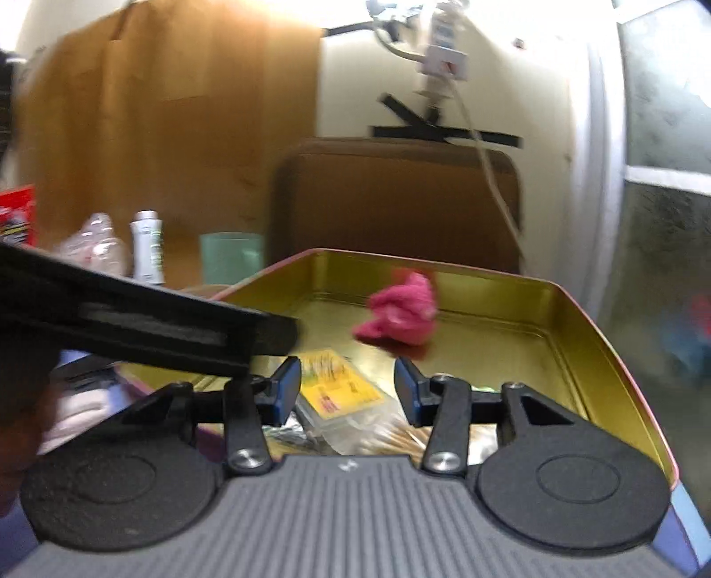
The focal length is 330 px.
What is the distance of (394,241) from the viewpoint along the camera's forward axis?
1.555ft

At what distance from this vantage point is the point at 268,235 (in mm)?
509

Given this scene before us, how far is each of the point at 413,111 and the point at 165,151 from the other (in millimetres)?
412

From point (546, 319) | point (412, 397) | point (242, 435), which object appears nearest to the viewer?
point (242, 435)

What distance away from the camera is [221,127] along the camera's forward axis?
45.9 centimetres

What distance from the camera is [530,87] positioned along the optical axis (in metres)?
0.421

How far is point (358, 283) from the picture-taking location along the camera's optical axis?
427 millimetres

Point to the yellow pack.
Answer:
[342,387]

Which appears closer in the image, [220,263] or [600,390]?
[600,390]

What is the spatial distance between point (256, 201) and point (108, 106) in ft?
1.239

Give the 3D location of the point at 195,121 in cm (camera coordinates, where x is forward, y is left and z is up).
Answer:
(45.5, 24.4, 27.0)

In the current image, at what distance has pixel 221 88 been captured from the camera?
43.7 cm

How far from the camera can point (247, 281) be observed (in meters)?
0.284

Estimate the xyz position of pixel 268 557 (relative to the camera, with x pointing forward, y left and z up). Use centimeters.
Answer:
(3.5, 1.1, -3.9)

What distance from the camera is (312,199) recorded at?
463 millimetres

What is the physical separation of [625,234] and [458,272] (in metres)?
0.287

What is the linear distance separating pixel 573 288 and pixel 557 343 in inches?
10.18

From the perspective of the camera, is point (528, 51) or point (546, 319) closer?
point (546, 319)
